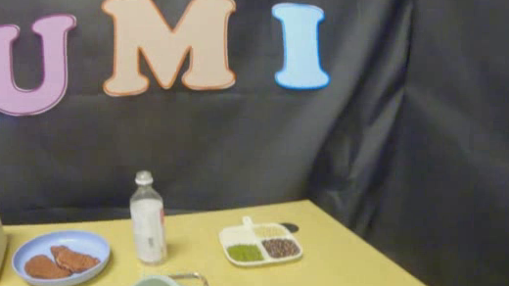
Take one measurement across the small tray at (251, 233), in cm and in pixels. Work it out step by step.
Actual size ≈ 16.0 cm
Edges: (221, 245), (293, 236)
Size in the image = √((293 − 221)² + (245 − 236)²) = 73 px
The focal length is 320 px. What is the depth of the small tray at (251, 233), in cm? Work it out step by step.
Depth = focal length × actual size ÷ size in the image = 320 × 16.0 ÷ 73 = 70.1 cm
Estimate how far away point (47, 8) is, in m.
0.650
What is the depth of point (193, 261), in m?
0.612
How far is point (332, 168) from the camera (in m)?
0.981
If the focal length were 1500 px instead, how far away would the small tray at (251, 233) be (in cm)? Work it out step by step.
Depth = focal length × actual size ÷ size in the image = 1500 × 16.0 ÷ 73 = 328.8 cm
